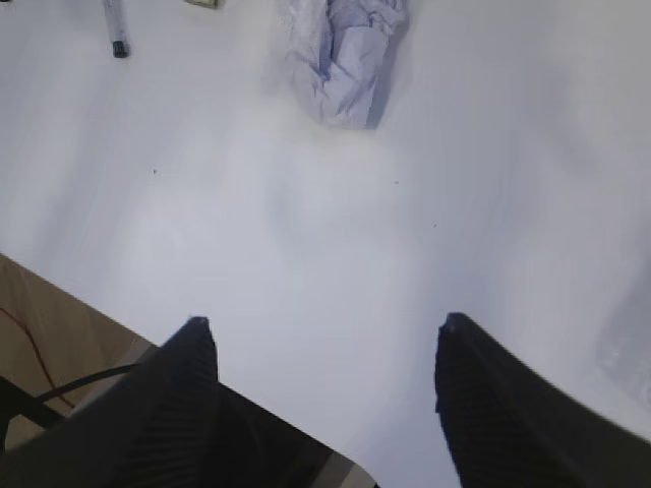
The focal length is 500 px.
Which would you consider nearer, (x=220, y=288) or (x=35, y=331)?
(x=220, y=288)

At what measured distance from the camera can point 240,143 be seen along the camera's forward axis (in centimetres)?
31.4

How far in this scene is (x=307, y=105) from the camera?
0.28m

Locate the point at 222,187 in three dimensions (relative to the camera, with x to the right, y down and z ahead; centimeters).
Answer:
(-6.7, -2.4, 31.9)

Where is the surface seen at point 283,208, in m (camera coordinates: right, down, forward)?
(-0.028, -0.010, 0.310)

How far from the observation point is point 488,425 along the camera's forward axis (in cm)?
8.7

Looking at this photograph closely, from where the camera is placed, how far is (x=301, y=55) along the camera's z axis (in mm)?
263

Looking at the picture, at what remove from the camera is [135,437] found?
71 millimetres

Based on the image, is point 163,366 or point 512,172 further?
point 512,172

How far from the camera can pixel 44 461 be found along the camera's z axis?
0.208 feet

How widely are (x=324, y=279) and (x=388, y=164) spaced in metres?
0.08

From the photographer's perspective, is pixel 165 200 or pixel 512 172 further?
pixel 165 200

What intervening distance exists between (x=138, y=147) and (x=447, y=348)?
0.28 meters

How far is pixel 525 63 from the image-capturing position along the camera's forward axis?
0.27 m

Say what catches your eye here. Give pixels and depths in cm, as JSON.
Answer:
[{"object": "crumpled waste paper", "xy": [344, 52], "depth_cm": 26.1}]

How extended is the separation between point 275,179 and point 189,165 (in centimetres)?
5.9

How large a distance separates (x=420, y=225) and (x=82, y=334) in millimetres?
1263

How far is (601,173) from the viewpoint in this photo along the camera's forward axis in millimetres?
265
